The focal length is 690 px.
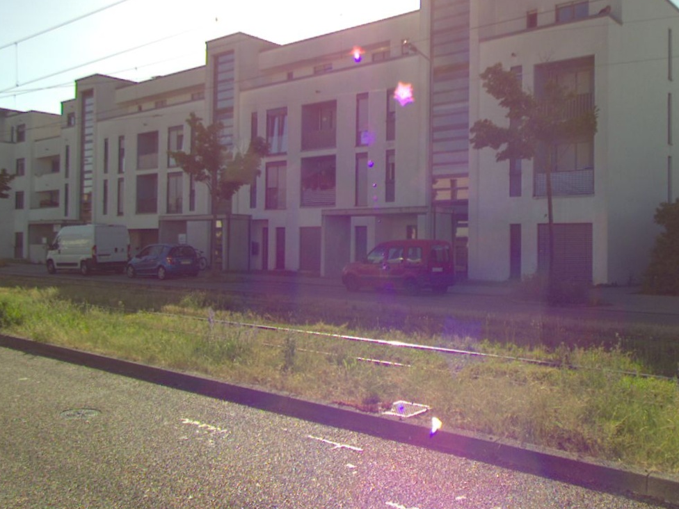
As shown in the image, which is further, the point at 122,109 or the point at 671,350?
the point at 122,109

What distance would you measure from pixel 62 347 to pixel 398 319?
7.19 meters

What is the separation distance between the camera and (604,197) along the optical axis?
2501 cm

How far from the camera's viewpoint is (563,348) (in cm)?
1002

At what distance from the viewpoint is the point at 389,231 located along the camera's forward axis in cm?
3332

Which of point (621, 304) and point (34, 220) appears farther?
point (34, 220)

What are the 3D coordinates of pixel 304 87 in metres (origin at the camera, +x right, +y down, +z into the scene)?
(-1.76, -8.36, 35.62)

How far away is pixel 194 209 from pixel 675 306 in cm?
2994

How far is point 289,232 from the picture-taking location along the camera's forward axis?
119 feet

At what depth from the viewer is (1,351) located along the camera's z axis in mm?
9390

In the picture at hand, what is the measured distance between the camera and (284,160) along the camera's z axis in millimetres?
36606

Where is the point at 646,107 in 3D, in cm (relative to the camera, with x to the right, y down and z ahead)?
(1279, -595, 2808)

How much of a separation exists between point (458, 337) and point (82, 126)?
46.9 meters

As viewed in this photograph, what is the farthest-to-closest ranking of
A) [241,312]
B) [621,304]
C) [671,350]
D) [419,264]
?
1. [419,264]
2. [621,304]
3. [241,312]
4. [671,350]

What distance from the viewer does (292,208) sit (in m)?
36.2

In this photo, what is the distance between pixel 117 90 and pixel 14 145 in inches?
656

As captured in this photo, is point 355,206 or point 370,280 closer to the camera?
point 370,280

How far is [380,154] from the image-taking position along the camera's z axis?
3220 centimetres

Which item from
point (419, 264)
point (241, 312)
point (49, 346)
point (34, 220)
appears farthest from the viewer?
point (34, 220)

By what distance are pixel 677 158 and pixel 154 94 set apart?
33.0 m

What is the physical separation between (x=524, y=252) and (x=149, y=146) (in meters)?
29.0

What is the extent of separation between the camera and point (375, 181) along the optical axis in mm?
32407

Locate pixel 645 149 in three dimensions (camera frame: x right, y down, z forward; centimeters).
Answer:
(1273, -424, 2807)
